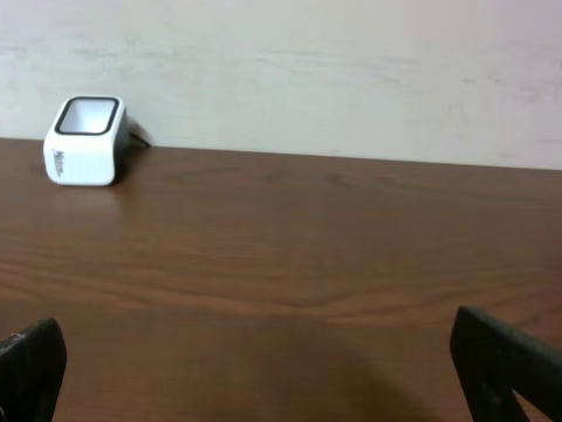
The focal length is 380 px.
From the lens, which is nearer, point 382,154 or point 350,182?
point 350,182

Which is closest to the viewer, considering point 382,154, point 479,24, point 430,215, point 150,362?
point 150,362

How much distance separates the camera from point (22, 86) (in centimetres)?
54.2

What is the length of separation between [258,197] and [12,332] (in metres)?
0.292

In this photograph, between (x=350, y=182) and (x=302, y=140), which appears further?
(x=302, y=140)

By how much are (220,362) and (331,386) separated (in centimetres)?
8.0

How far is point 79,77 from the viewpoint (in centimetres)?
53.7

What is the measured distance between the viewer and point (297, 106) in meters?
0.563

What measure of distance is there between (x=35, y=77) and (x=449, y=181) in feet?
2.053

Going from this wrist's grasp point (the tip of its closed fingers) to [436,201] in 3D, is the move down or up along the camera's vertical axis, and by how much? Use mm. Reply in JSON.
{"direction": "up", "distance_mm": 47}

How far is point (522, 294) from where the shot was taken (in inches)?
14.39

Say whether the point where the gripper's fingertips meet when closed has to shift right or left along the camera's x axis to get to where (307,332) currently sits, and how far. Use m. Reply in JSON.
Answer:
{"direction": "right", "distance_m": 0.028}

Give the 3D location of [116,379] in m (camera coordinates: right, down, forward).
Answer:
(-0.113, 0.116, 0.252)

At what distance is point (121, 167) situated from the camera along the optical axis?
1.652 feet

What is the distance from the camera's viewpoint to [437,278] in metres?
0.376

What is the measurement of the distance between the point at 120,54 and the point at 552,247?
593mm

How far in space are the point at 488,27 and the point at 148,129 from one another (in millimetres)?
495

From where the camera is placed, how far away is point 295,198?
483mm

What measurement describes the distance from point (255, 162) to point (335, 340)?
32.8 centimetres

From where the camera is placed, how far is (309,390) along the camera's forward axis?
0.261m

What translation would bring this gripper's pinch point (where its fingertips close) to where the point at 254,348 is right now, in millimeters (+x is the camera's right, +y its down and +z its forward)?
(-12, 69, 191)

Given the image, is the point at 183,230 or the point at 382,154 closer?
the point at 183,230

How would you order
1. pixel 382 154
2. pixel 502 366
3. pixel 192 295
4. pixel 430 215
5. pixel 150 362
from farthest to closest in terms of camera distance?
pixel 382 154 > pixel 430 215 > pixel 192 295 > pixel 150 362 > pixel 502 366

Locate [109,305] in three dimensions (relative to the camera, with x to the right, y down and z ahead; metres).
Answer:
(-0.144, 0.079, 0.307)

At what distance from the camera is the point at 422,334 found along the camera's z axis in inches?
12.32

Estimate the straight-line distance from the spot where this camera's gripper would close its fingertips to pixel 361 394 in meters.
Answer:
0.200

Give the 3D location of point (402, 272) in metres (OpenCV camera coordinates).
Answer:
(0.116, 0.059, 0.378)
